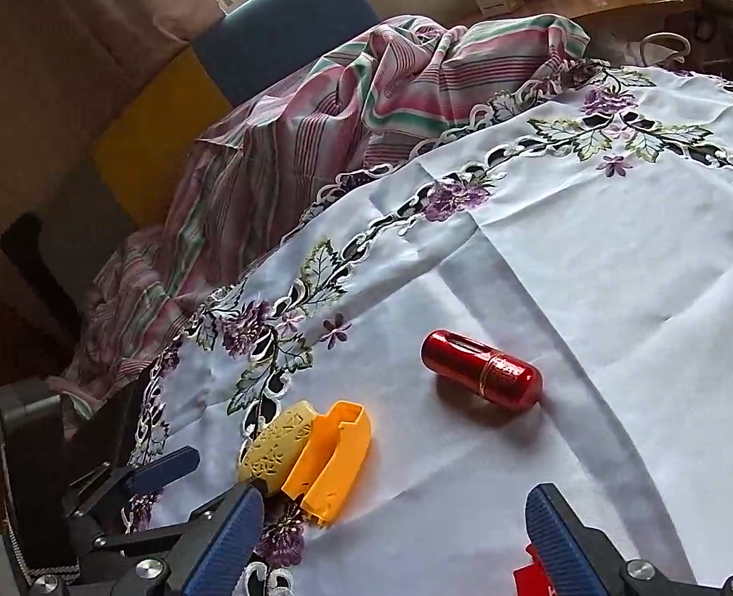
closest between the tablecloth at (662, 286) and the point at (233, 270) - the tablecloth at (662, 286)
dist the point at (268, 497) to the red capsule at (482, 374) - 6.3 inches
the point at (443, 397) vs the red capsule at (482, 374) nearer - the red capsule at (482, 374)
